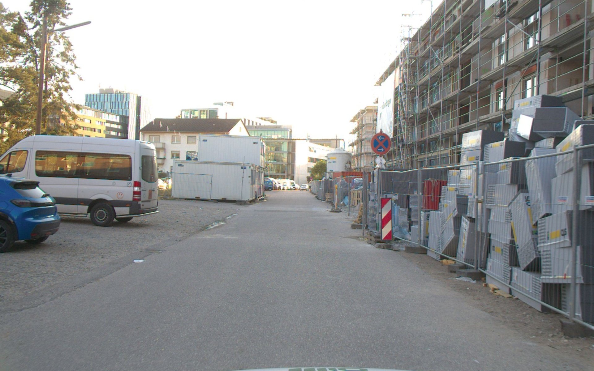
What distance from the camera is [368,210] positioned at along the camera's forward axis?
57.9ft

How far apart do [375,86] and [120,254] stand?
5174cm

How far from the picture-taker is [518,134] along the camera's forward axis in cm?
1036

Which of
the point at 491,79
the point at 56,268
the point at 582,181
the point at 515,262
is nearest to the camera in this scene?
the point at 582,181

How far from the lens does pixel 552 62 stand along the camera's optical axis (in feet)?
66.8

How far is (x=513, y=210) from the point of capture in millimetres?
7776

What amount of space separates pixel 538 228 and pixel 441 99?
2563 centimetres

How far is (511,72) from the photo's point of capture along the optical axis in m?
23.0

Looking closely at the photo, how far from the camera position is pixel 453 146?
106 feet

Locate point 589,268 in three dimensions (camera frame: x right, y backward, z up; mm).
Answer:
(3100, -5381, -882)

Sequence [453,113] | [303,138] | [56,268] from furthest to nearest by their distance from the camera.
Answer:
1. [303,138]
2. [453,113]
3. [56,268]

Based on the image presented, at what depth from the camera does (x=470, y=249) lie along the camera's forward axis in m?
9.40

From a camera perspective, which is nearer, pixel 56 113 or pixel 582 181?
pixel 582 181

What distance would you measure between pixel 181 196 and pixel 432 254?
29777 mm

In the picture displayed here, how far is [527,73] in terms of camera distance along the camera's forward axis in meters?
22.1

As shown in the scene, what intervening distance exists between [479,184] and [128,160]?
1062cm

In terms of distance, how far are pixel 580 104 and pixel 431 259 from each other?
43.3ft

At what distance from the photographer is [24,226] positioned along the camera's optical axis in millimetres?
9736

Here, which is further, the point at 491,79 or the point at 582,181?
the point at 491,79

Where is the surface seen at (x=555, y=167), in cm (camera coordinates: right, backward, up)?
(345, -680, 20)

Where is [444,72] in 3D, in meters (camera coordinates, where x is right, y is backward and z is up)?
(9.28, -32.61, 6.87)

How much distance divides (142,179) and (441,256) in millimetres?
9284

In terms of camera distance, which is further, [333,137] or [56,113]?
[333,137]
